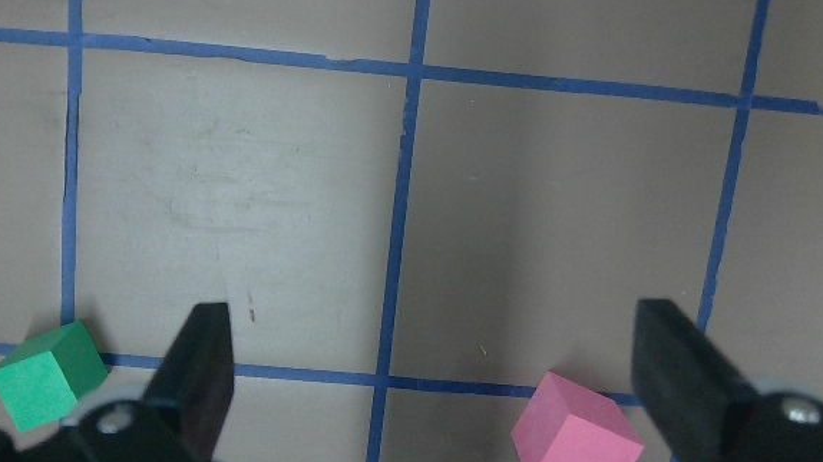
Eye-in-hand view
Question: If detections are sorted by top-left-origin y in descending order, which comes first, the pink cube near x=577, y=444 or the green cube near x=53, y=368?
A: the green cube B: the pink cube
Answer: B

Question: When the pink cube near x=577, y=444 is dragged toward the photo's centre, which side of it leads, left or right?
A: left B: right
Answer: A

Question: Is the horizontal gap from the green cube near x=53, y=368 to the right edge bigger than half the image width?
A: yes B: no
Answer: A

Question: Is it wrong to say the green cube near x=53, y=368 isn't to the right of the pink cube near x=577, y=444?
A: yes B: no
Answer: B

